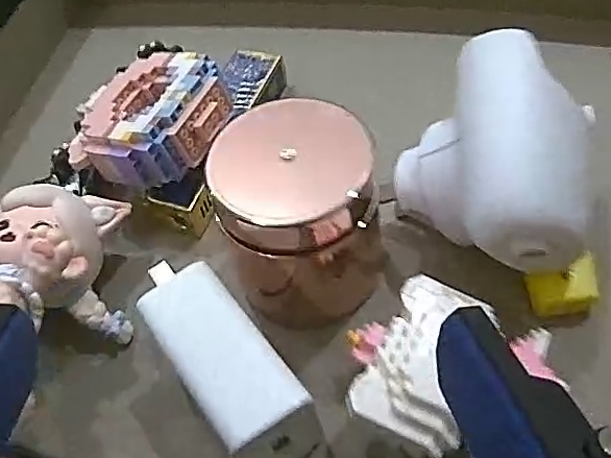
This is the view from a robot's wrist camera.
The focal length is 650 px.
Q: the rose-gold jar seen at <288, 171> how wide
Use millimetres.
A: 39 millimetres
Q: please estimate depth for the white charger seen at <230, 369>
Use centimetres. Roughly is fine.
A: 15 centimetres
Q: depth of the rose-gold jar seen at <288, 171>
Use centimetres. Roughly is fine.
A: 17 centimetres
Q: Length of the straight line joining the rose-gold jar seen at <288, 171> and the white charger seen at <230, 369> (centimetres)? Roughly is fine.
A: 5 centimetres
